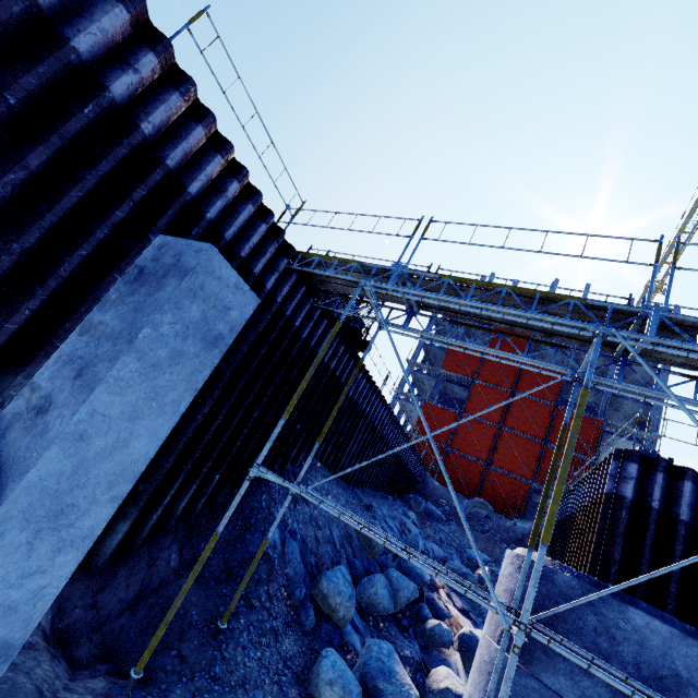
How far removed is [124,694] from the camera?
4.56m

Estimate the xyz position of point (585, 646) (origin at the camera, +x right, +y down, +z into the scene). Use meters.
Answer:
(3.38, 4.26, 5.00)

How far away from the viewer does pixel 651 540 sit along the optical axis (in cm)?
786

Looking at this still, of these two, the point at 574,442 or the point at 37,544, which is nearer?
the point at 37,544

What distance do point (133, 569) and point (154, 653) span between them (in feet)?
4.95

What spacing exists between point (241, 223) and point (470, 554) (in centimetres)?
1948

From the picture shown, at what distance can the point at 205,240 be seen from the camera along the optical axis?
6387mm

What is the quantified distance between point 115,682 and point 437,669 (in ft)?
24.6

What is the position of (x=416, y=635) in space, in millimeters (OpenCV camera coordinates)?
(1950, 8325, 10148)

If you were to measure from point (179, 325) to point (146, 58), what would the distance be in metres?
4.91

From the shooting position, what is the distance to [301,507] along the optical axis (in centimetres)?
992

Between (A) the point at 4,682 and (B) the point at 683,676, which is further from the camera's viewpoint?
(B) the point at 683,676

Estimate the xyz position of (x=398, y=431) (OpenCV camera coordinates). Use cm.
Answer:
(263, 437, 1853)

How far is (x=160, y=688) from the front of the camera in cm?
495

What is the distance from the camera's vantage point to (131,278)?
238cm

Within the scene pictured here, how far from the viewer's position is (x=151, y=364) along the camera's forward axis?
214cm

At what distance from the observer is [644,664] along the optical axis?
4.69 meters

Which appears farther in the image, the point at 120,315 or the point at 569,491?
the point at 569,491

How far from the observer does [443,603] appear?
12.7 m

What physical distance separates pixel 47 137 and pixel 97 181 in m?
0.63

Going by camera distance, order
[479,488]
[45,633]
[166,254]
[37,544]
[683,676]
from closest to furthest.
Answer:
[37,544], [166,254], [683,676], [45,633], [479,488]

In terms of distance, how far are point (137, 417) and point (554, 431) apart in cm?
3774

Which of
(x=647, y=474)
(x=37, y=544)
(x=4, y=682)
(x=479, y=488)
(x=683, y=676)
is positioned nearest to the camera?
(x=37, y=544)
